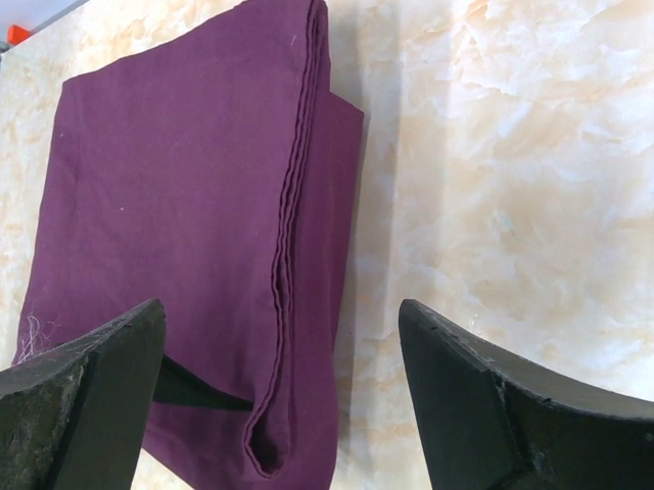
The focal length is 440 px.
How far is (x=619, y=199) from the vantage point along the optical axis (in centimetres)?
23.9

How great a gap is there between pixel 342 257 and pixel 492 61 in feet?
0.513

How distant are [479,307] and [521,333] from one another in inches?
1.04

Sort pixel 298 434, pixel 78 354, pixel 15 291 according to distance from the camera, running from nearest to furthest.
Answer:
pixel 78 354
pixel 298 434
pixel 15 291

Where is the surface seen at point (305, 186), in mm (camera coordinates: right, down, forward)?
(-13, -34, 260)

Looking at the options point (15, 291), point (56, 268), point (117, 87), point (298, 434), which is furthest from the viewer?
point (15, 291)

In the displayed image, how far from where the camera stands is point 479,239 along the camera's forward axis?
0.903ft

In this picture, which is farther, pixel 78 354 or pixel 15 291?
pixel 15 291

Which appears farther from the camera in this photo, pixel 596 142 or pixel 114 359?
pixel 596 142

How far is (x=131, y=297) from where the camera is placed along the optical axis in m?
0.375

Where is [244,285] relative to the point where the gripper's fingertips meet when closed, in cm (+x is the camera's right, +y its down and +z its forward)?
(-3.9, 0.5, 14.1)

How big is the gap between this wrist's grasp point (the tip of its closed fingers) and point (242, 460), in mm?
159

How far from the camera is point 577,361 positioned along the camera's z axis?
0.241 m

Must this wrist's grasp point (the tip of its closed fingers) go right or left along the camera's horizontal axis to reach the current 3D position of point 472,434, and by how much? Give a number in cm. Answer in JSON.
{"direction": "right", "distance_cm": 4.5}

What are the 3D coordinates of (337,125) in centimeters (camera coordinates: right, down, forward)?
(0.6, -7.5, 27.9)

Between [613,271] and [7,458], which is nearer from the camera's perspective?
[7,458]

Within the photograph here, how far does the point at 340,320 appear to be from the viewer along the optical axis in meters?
0.321

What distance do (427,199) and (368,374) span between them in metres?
0.125

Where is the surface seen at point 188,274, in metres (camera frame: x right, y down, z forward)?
(-0.110, 0.023, 0.343)

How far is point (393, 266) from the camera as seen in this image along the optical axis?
30.4 centimetres

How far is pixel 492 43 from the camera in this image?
0.283 meters

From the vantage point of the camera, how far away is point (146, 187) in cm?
37.3

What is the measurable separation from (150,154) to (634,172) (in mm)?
338

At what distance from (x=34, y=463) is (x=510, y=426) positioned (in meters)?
0.080

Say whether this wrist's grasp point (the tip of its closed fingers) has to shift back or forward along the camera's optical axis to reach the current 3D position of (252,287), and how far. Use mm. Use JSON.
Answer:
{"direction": "forward", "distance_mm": 126}

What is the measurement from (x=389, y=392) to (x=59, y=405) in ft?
0.812

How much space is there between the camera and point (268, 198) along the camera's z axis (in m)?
0.269
